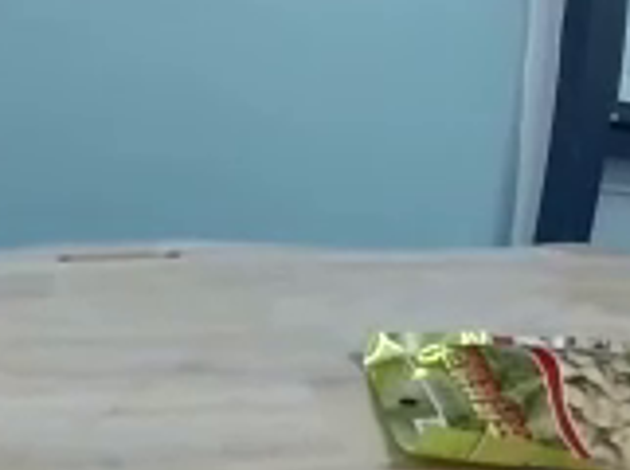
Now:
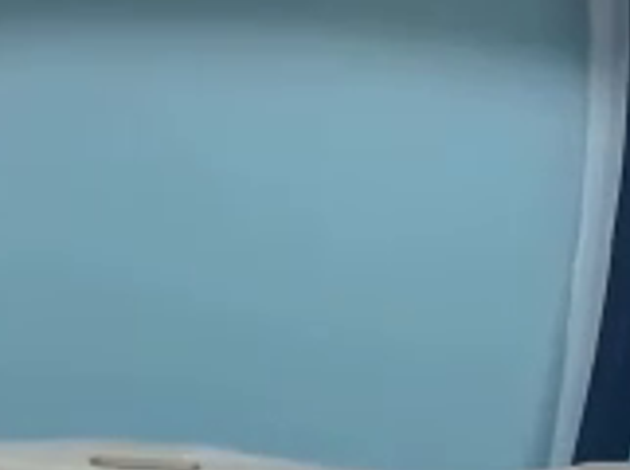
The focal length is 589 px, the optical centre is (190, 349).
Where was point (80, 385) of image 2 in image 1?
[23, 219]
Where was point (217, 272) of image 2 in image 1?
[162, 81]
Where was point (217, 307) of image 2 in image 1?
[164, 120]
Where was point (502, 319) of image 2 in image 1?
[456, 123]
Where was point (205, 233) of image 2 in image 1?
[147, 40]
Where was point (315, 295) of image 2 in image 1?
[266, 102]
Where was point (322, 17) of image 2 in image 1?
out of view
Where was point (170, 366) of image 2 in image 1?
[119, 187]
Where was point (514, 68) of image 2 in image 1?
out of view
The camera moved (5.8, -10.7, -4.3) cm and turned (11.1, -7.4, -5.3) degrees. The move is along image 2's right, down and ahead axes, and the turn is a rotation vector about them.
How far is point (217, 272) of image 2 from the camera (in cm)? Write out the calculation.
In image 1: (162, 81)
Lens distortion: too large to triangulate
Estimated depth ≈ 95.0 cm
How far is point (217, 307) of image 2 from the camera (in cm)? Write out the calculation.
In image 1: (164, 120)
Lens distortion: too large to triangulate
Estimated depth ≈ 96.3 cm
